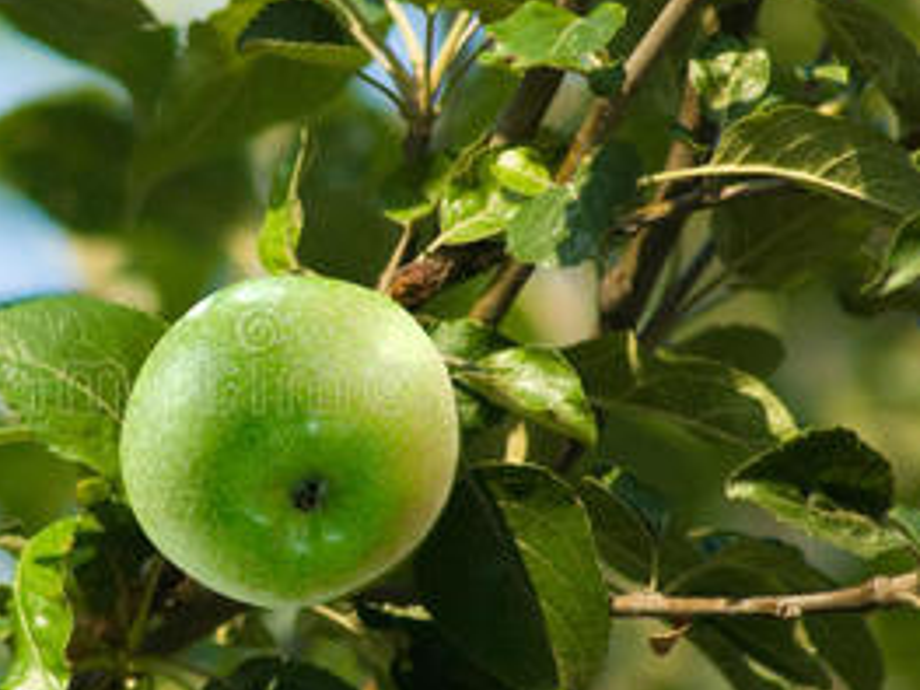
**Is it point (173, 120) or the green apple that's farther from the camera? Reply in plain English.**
point (173, 120)

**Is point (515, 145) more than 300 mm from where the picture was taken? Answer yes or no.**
yes

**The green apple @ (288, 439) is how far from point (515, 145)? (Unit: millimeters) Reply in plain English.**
Roughly 89 mm in a straight line.

